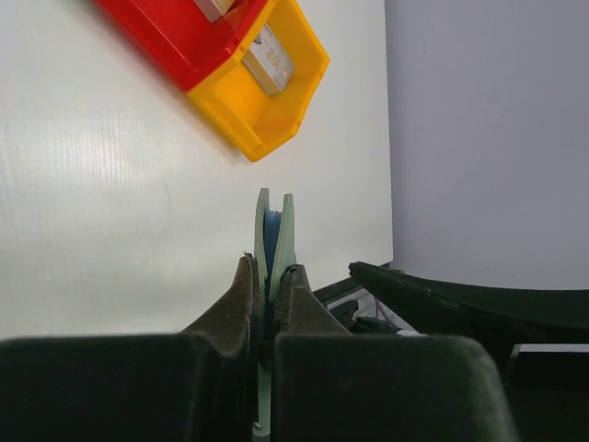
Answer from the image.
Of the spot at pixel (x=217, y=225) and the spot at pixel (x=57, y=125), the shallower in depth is the spot at pixel (x=57, y=125).
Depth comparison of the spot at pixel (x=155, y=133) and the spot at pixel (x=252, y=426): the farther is the spot at pixel (x=155, y=133).
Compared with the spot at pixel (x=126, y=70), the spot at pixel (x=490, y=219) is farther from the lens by 34.3 centimetres.
